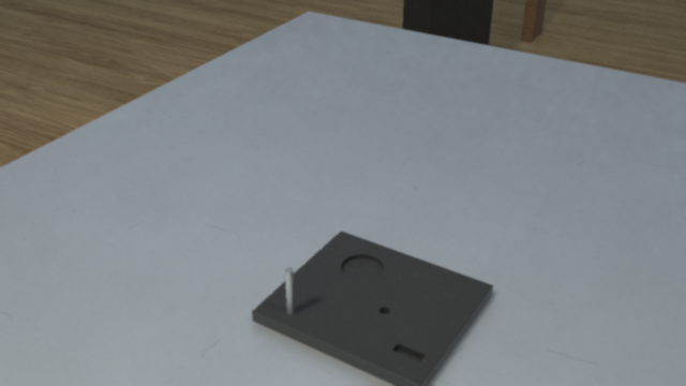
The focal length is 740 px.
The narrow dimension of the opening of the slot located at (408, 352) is 0.3 inches.
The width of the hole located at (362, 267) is 1.1 inches.
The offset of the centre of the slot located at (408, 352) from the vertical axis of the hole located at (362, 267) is 3.4 inches.
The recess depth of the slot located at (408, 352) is 0.2 inches.
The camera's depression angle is 32 deg.
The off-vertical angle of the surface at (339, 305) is 90 deg.
